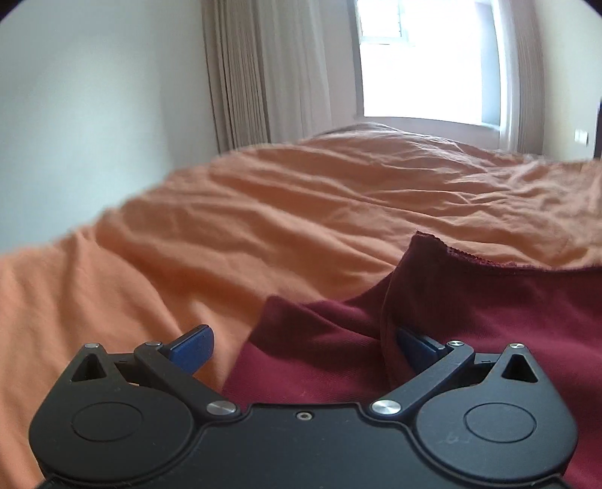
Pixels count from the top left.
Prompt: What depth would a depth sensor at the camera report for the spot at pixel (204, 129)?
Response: roughly 229.3cm

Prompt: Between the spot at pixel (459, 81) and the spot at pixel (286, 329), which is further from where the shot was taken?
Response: the spot at pixel (459, 81)

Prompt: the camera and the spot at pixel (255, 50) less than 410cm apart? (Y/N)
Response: Y

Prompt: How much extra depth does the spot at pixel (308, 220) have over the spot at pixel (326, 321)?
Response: roughly 15.5cm

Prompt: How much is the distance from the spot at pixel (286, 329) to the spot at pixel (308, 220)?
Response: roughly 18.1cm

